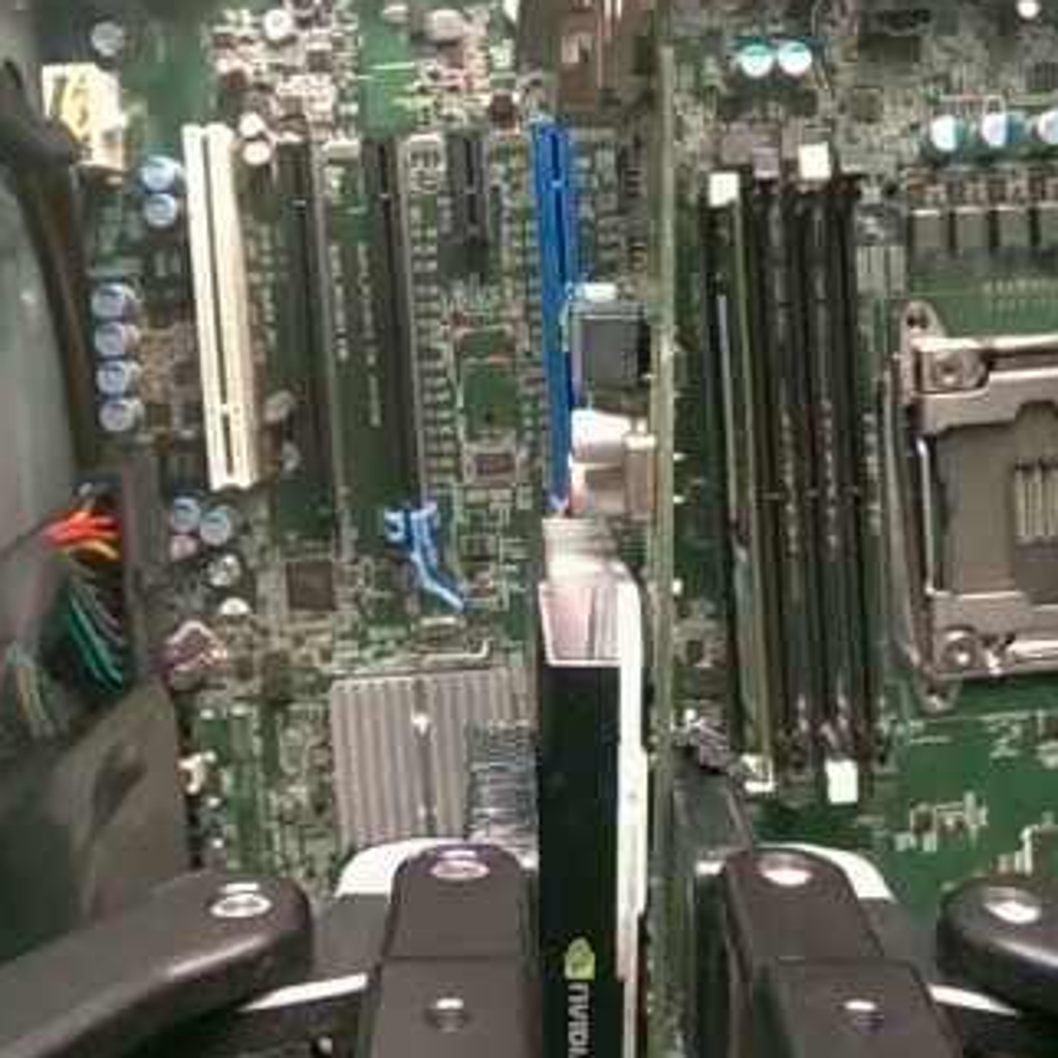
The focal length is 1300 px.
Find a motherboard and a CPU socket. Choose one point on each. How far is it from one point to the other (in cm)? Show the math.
Motherboard: pixel (931, 310), depth ≈ 32.1 cm
CPU socket: pixel (1036, 514), depth ≈ 32.2 cm
Gap across the image ≈ 5.7 cm
Depth gap = 32.2 - 32.1 = 0.1 cm
Distance = sqrt(gap across the image^2 + depth gap^2) = sqrt(5.7^2 + 0.1^2) = 5.7 cm
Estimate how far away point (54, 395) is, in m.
0.309
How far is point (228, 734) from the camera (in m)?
0.322
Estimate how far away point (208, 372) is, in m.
0.306
